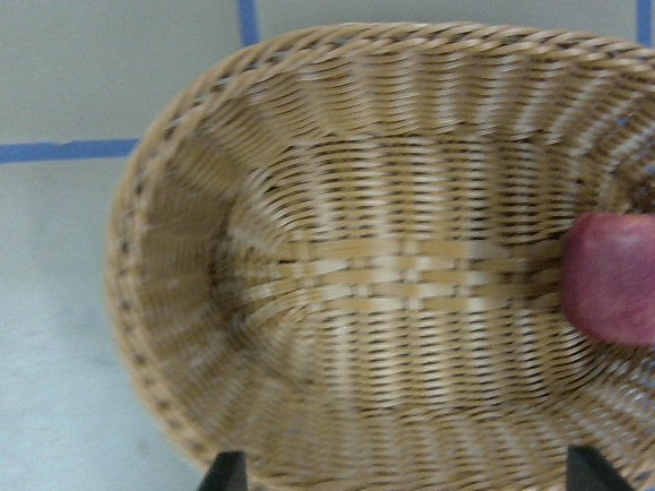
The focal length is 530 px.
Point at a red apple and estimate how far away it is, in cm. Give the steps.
Pixel: (637, 283)
Opposite edges: (634, 345), (641, 215)
Apparent span = √((641 − 634)² + (345 − 215)²) = 130 px
Actual span ≈ 6.6 cm
Distance = focal length × actual span ÷ apparent span = 530 × 6.6 ÷ 130 = 26.9 cm
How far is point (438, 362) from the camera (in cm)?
31.9
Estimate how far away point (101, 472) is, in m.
0.317
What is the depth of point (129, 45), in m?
0.286
